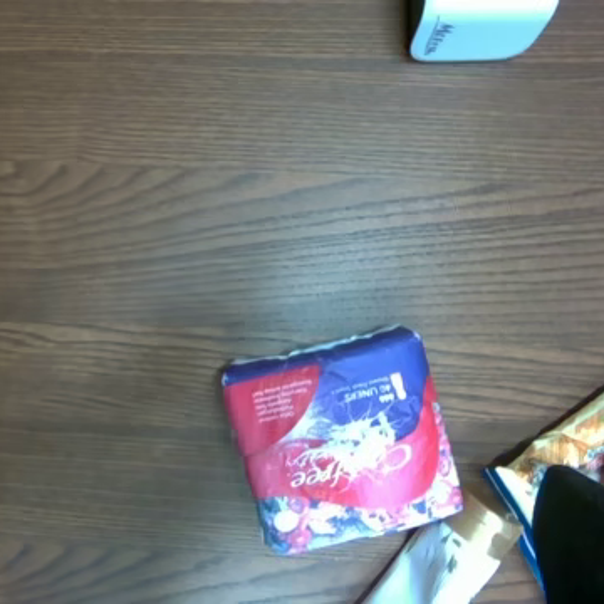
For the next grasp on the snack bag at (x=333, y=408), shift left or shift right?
Right

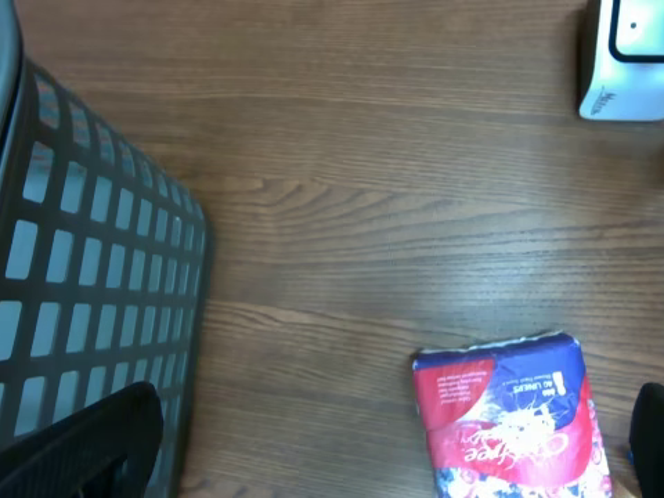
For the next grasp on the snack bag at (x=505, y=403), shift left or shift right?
Right

